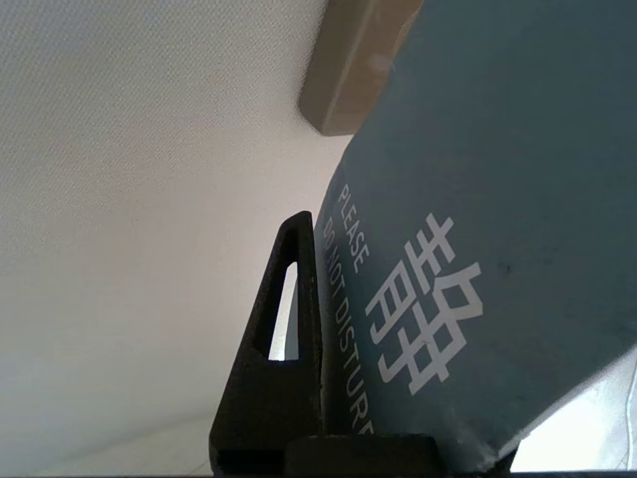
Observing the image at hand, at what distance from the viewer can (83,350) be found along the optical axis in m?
0.369

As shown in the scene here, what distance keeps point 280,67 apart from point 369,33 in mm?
41

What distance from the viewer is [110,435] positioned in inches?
29.84

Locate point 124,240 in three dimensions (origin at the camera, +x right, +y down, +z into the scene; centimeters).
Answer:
(-11.4, 0.1, 25.1)

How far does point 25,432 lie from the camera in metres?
0.527

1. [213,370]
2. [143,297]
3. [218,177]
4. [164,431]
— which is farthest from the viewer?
[164,431]

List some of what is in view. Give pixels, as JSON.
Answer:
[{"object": "sign", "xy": [538, 200]}]

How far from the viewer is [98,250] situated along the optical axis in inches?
9.79

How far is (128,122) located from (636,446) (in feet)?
5.033

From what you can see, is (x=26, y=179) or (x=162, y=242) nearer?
(x=26, y=179)

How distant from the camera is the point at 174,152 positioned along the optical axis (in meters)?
0.207

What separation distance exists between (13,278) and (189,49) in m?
0.174

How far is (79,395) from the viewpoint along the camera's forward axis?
47.7 centimetres

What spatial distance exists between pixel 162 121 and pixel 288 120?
0.205ft

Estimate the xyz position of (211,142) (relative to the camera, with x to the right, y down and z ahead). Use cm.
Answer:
(-5.2, -4.7, 21.0)

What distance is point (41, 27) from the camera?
0.433 feet

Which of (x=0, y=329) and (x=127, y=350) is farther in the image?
(x=127, y=350)

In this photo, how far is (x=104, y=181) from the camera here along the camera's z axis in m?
0.203
